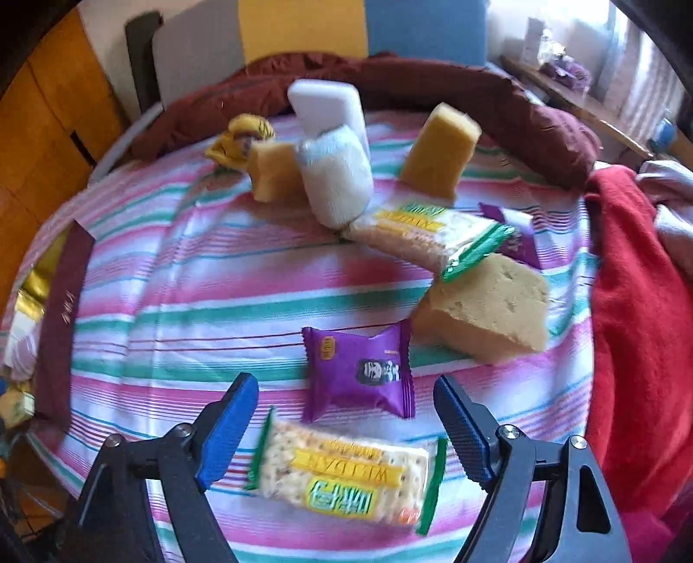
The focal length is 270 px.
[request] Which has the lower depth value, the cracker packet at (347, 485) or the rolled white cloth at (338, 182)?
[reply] The cracker packet
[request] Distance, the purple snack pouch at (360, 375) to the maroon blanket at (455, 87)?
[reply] 33.1 cm
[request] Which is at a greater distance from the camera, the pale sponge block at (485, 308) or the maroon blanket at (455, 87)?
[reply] The maroon blanket
